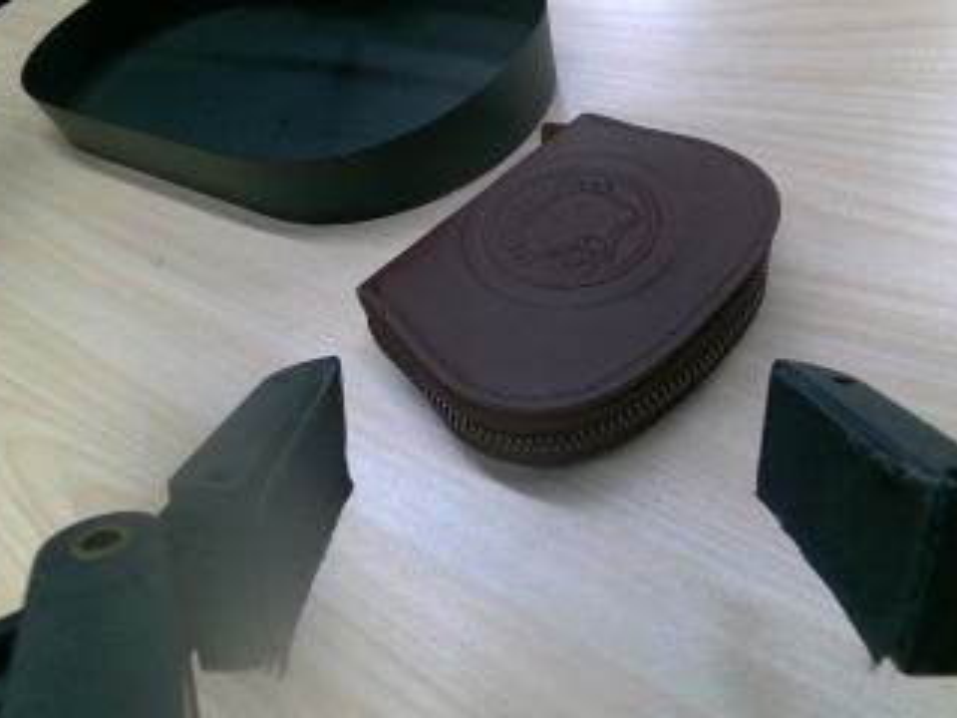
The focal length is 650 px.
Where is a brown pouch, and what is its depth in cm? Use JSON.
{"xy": [563, 306], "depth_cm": 16.0}
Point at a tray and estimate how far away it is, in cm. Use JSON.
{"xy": [321, 112], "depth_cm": 29.2}
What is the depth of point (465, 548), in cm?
15.8
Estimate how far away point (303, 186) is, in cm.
23.1
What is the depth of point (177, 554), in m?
0.07
